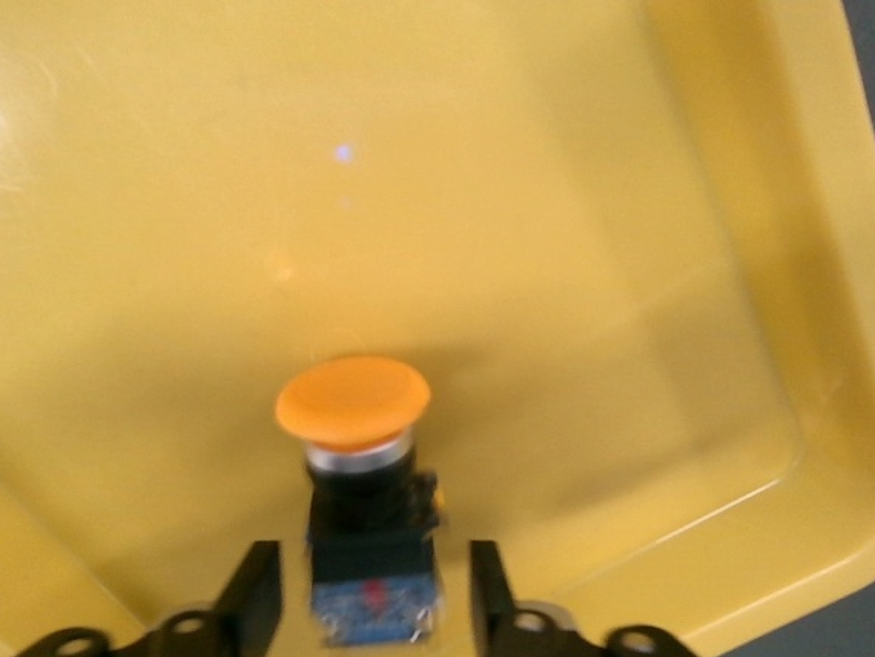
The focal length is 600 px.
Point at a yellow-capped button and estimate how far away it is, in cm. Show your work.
Position in the image: (352, 406)
Edges: (275, 403), (429, 403)
Apparent size = 429 − 275 = 154 px
Physical size ≈ 3.9 cm
Depth = focal length × physical size ÷ apparent size = 600 × 3.9 ÷ 154 = 15.2 cm
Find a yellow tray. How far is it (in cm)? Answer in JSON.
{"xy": [765, 215], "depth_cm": 15.6}
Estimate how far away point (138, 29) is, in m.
0.136
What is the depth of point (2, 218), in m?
0.148
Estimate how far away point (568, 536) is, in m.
0.198
